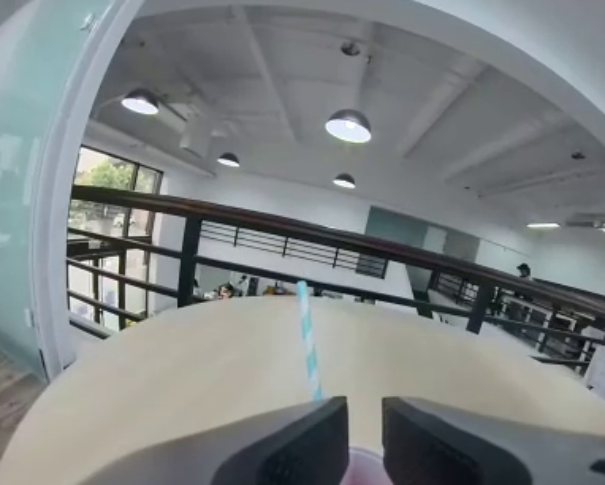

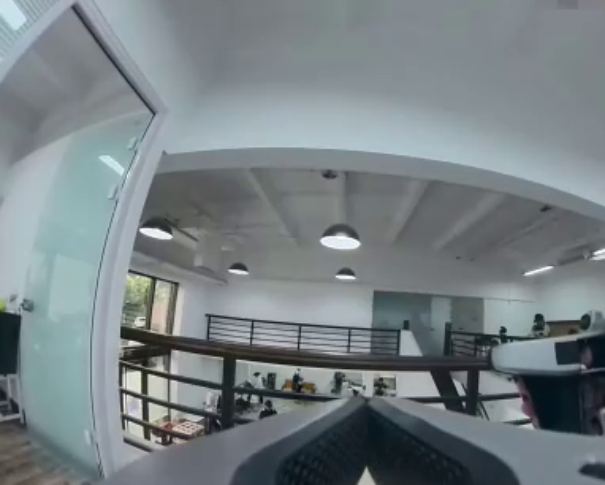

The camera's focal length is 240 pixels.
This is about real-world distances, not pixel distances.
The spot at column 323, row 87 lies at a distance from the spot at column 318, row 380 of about 777 cm.
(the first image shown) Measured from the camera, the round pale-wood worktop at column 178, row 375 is 27 cm away.
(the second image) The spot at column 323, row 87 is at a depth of 161 cm.
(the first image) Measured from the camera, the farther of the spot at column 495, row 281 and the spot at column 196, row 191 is the spot at column 196, row 191.
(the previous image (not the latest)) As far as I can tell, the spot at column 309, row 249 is 673 cm from the camera.
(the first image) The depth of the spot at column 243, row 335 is 41 cm.
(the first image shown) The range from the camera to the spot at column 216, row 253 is 656 cm.
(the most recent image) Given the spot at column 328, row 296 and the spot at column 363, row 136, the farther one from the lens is the spot at column 328, row 296.
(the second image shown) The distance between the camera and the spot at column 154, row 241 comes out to 467 cm.
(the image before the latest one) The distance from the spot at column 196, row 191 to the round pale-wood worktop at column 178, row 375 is 718 cm.
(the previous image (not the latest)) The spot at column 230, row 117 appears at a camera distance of 544 cm.
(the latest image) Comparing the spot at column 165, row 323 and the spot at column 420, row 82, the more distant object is the spot at column 165, row 323.
